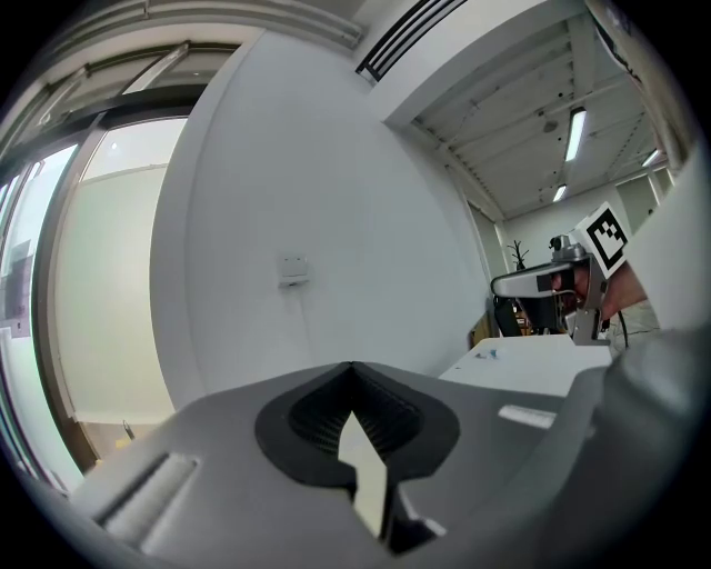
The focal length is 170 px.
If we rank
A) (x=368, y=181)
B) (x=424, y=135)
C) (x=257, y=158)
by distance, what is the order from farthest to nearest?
(x=424, y=135) > (x=368, y=181) > (x=257, y=158)

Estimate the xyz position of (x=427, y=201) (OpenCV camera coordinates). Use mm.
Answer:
(488, -557, 1025)

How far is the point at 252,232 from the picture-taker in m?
0.409

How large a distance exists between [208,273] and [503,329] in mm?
2156

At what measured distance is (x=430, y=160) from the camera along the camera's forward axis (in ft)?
4.411

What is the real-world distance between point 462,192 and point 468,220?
0.375m

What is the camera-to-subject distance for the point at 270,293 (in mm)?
411

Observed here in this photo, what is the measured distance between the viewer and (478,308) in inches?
47.88

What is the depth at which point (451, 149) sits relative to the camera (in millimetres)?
1574

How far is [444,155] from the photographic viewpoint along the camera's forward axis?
1.490 m

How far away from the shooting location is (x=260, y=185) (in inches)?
17.29

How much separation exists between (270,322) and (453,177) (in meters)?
2.267

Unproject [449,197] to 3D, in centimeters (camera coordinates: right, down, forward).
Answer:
(87.5, -80.5, 134.5)

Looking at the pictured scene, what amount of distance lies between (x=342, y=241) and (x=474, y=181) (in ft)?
8.550

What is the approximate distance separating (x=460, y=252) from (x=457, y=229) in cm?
23.1

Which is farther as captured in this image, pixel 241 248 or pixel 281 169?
pixel 281 169

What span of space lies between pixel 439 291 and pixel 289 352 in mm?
804

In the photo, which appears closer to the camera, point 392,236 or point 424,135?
point 392,236

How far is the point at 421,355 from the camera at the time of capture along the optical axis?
2.267ft

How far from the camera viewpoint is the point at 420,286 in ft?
2.547

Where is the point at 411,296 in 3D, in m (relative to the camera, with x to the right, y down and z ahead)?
(0.251, 0.057, 0.725)

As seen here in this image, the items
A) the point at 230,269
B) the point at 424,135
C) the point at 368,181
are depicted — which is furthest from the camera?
the point at 424,135

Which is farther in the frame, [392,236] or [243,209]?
[392,236]
